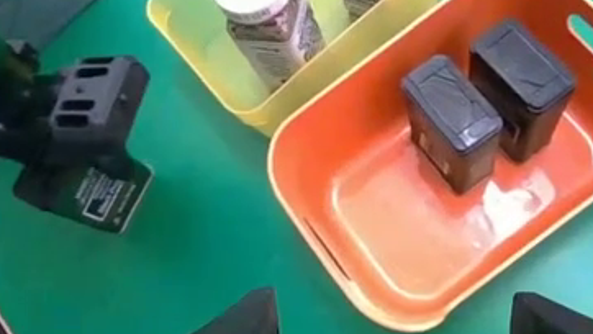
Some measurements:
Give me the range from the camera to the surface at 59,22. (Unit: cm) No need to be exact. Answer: 50 cm
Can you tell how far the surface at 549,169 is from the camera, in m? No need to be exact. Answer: 0.34 m
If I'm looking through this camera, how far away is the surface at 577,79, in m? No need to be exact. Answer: 0.33 m
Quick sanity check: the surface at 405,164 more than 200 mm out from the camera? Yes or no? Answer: Yes
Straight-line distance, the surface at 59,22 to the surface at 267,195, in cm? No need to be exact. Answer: 26 cm
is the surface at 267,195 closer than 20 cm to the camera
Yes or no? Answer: No
